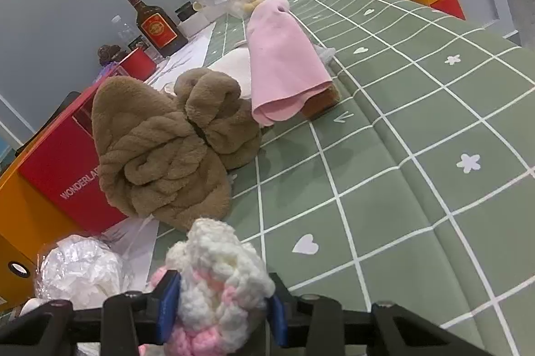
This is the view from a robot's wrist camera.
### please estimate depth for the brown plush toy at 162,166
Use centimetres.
23.3

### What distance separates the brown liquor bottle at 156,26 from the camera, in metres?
0.924

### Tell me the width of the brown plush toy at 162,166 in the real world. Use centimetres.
12.1

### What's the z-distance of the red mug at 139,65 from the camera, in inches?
35.4

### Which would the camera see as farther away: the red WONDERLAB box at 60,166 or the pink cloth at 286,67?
red WONDERLAB box

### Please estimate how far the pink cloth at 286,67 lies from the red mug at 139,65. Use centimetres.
81.7

